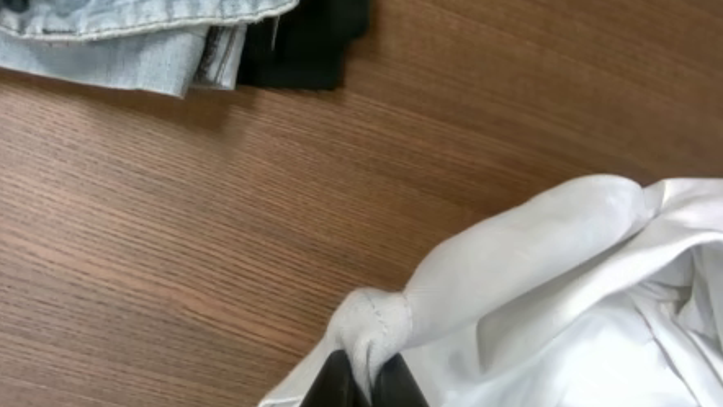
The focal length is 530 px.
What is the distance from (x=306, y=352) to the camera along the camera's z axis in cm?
25.8

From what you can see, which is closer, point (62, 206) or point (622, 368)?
point (62, 206)

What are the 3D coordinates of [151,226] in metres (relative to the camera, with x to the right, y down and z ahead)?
(-0.100, 0.011, 0.254)

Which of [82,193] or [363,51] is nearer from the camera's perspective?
[82,193]

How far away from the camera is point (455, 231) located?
28.4 cm

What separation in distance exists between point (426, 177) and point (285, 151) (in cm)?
7.6

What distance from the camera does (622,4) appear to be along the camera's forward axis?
0.330 m

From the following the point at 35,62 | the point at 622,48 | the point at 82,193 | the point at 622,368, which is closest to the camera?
the point at 35,62

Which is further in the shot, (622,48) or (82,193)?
(622,48)

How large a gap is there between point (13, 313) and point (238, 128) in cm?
13.0

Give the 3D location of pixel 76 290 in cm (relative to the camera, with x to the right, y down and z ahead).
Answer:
(-13.0, 3.9, 24.3)

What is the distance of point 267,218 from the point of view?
0.265m

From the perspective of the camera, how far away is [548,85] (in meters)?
0.310

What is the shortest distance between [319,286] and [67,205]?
0.407 ft

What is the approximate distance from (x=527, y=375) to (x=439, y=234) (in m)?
0.081

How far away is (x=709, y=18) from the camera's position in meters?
0.342

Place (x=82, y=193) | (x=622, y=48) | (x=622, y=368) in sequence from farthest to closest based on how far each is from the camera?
(x=622, y=48) → (x=622, y=368) → (x=82, y=193)

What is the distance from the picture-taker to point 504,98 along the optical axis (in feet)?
0.993

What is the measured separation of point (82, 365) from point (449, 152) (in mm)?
206

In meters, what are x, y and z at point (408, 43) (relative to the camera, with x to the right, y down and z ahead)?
(0.026, -0.090, 0.297)

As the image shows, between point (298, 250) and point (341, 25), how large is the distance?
0.373 feet

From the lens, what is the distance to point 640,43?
0.328m

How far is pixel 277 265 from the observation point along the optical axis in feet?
0.861
